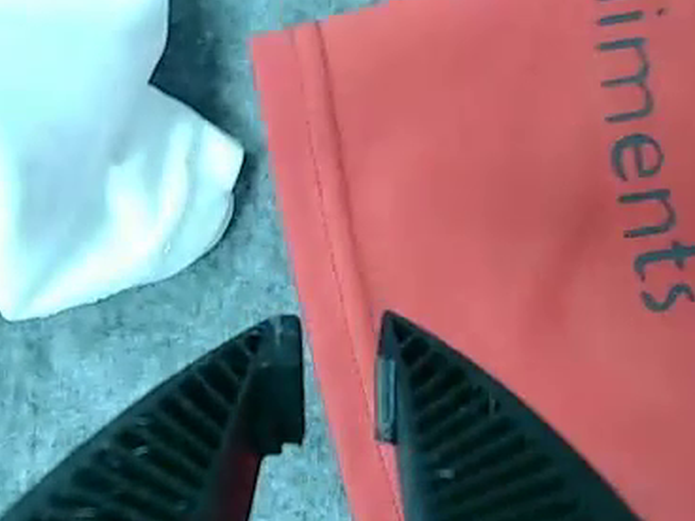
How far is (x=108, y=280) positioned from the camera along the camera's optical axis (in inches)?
7.79

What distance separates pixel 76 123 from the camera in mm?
171

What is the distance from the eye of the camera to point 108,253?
194 mm

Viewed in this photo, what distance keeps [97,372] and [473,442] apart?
0.141m

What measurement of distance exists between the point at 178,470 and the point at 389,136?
0.123m

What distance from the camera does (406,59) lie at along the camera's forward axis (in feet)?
0.674

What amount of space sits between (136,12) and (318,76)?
46 millimetres

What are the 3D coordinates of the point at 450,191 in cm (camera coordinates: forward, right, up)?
(20.5, 2.5, 1.7)

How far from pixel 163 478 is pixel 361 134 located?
12.5 centimetres

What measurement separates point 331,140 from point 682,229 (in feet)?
0.275

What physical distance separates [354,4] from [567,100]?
58 millimetres

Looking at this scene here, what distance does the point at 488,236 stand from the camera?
0.201 meters

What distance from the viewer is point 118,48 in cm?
17.6

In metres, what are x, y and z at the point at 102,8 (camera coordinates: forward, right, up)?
(0.178, -0.052, 0.053)

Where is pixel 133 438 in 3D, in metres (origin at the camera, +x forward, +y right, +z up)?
(0.104, -0.025, -0.021)

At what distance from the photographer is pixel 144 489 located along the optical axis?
0.095 metres

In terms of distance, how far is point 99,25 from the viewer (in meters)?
0.175

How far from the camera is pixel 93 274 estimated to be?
196mm
